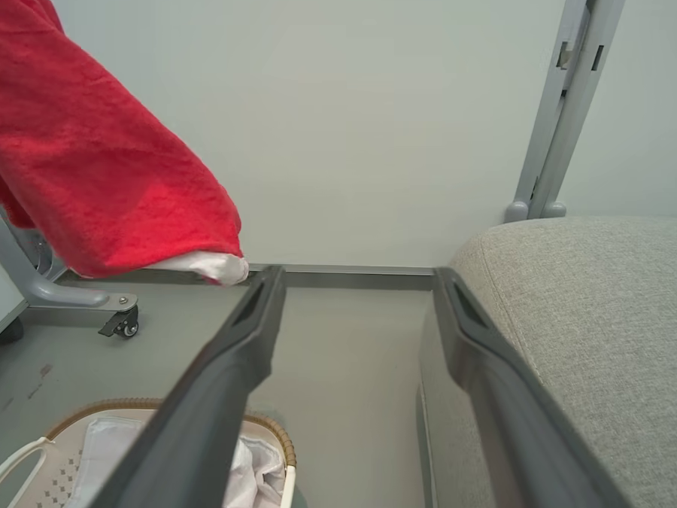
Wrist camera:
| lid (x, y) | can't see any lid |
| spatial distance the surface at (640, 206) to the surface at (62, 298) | 109.2 cm |
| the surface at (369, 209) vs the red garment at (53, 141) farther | the surface at (369, 209) |
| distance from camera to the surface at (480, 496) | 25.3 cm |
